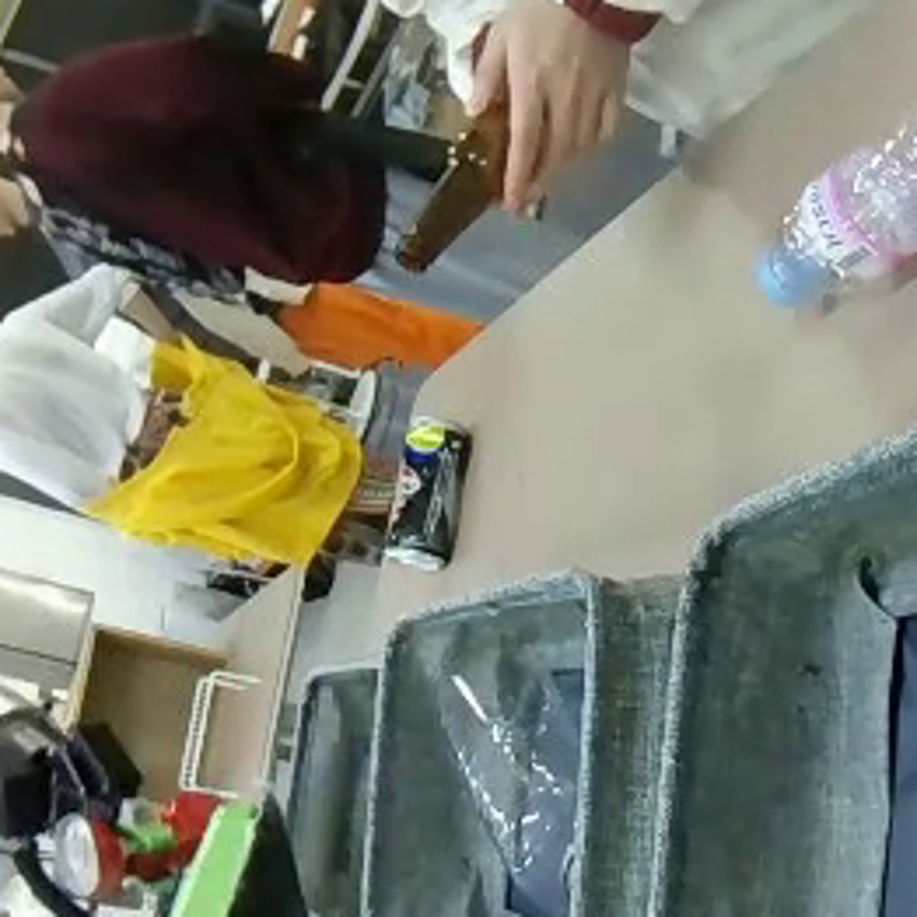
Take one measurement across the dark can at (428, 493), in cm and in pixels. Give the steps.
Actual span ≈ 12.7 cm
Edges: (416, 561), (441, 423)
Apparent span = √((441 − 416)² + (561 − 423)²) = 140 px
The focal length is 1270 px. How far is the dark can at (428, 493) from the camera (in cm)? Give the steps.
Distance = focal length × actual span ÷ apparent span = 1270 × 12.7 ÷ 140 = 115.2 cm
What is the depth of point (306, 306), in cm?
297.8
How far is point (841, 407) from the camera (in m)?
0.612
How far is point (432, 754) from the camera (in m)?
0.823
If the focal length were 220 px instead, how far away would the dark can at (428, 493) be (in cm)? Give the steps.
Distance = focal length × actual span ÷ apparent span = 220 × 12.7 ÷ 140 = 20.0 cm
